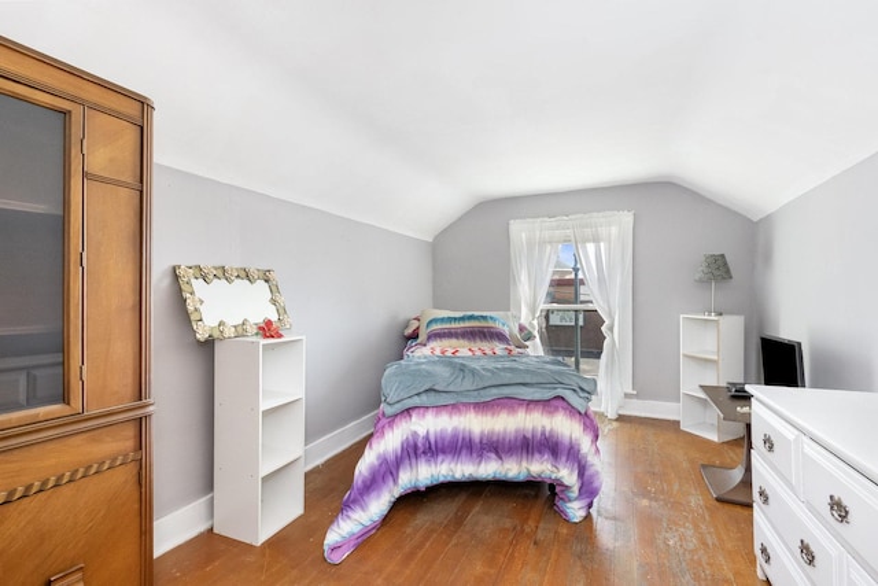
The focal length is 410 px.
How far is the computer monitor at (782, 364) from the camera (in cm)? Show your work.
Edges: (780, 337), (780, 386)
Real span ≈ 31.7 cm
Span in the image = 386 - 337 = 49 px
Distance = focal length × real span / span in the image = 410 × 31.7 / 49 = 265.2 cm
